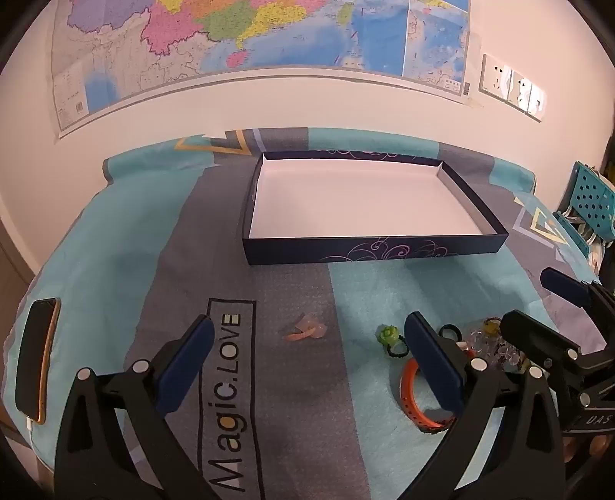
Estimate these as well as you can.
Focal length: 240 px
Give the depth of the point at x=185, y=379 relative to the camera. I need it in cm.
6.9cm
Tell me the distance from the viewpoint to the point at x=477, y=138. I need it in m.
0.373m
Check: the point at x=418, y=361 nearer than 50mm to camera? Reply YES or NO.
NO
